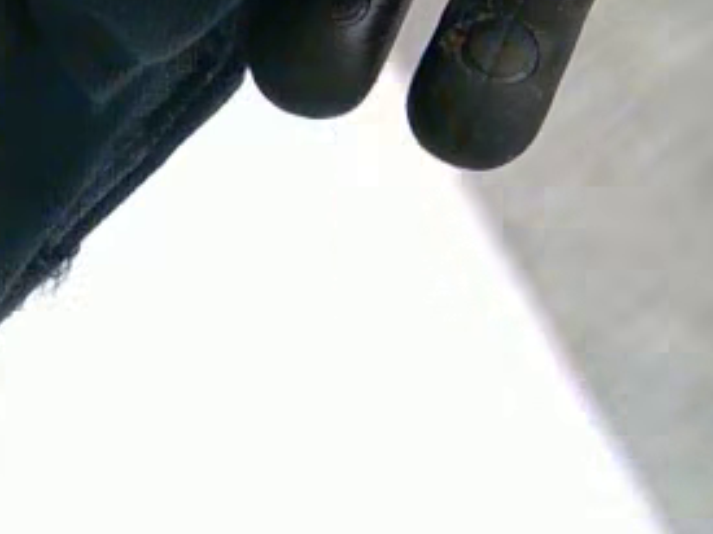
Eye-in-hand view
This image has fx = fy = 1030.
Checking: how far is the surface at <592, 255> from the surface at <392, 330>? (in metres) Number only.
0.189
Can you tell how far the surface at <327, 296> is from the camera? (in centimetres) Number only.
56.9
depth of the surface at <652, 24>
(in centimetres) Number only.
67.3
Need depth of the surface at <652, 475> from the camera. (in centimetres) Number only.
76.6
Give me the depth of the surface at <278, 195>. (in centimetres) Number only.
54.9
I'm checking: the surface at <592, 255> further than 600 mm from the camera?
yes
